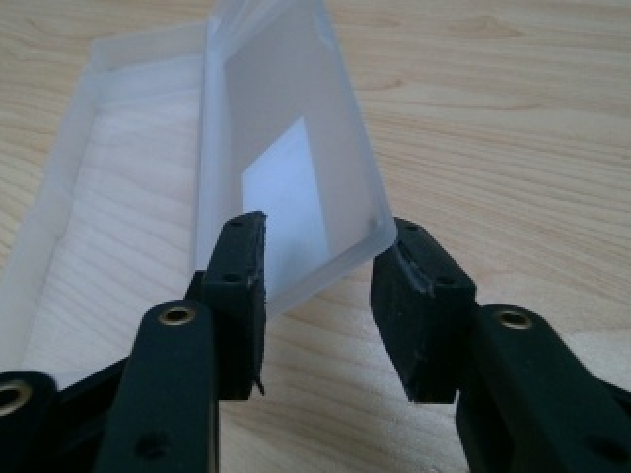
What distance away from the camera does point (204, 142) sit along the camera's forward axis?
0.683ft

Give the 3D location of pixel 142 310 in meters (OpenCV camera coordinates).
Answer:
(-0.064, 0.027, 0.154)

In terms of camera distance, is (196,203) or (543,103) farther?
(543,103)

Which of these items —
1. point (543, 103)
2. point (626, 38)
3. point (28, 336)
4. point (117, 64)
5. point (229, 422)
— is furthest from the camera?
point (117, 64)

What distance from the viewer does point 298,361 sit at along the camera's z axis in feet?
0.45

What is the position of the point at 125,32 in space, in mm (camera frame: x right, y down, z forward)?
(-134, -144, 291)

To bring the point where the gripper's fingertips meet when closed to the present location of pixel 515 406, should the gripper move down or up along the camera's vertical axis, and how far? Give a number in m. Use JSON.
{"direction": "down", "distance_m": 0.016}

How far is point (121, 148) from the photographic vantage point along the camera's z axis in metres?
0.21

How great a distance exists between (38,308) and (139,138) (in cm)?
9.9

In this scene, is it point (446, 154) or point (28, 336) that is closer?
point (28, 336)

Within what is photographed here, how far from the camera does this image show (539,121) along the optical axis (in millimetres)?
199

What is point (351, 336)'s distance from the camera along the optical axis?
14.2 cm

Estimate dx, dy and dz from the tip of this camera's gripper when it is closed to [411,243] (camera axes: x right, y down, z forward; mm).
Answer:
(19, -5, -23)

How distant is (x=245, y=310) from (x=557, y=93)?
20.1 centimetres

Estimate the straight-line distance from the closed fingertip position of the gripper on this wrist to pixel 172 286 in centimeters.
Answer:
7.3

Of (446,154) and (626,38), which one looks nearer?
(446,154)

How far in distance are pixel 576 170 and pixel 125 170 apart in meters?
0.20

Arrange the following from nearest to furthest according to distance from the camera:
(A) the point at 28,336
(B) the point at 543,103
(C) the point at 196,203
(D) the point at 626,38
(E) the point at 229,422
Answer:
(E) the point at 229,422 → (A) the point at 28,336 → (C) the point at 196,203 → (B) the point at 543,103 → (D) the point at 626,38

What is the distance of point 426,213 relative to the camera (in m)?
0.17

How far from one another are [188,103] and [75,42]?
132 mm

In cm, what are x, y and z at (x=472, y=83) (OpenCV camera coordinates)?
(7.8, -7.7, 22.0)

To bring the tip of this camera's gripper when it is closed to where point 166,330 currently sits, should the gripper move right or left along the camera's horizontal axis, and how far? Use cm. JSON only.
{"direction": "left", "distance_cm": 2.4}

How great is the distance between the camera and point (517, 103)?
20.8 cm

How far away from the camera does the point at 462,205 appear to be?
0.17 meters

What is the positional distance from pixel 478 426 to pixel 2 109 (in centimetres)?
30.1

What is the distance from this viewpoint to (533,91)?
0.21 m

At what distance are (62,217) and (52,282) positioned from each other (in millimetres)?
36
